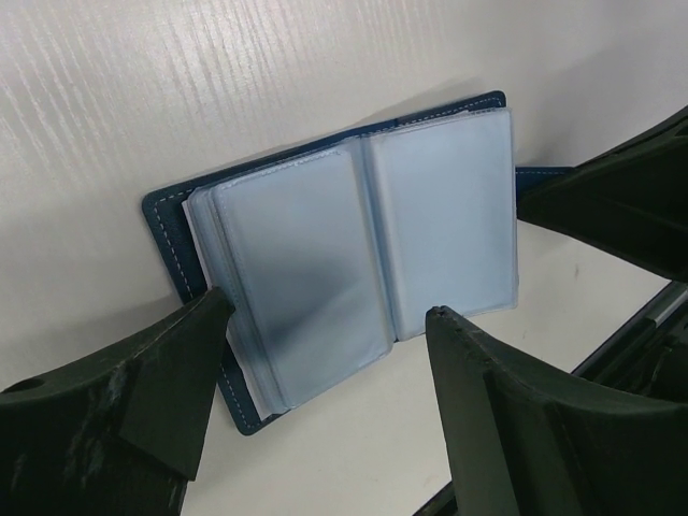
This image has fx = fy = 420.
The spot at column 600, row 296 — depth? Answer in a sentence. From the look of it, the spot at column 600, row 296 is 32 cm from the camera.
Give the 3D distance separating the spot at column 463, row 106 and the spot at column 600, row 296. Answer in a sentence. The real-world distance between the spot at column 463, row 106 and the spot at column 600, row 296 is approximately 21 cm.
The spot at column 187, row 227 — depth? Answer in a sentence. The image puts the spot at column 187, row 227 at a depth of 14 cm.
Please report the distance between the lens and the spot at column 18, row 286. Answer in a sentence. The camera is separated from the spot at column 18, row 286 by 12 cm.
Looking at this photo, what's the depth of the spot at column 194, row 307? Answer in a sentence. The z-distance from the camera to the spot at column 194, row 307 is 13 cm.
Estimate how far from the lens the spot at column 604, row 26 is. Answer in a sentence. The spot at column 604, row 26 has a depth from the camera of 24 cm.
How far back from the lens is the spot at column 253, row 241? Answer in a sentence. In camera coordinates, the spot at column 253, row 241 has a depth of 14 cm.
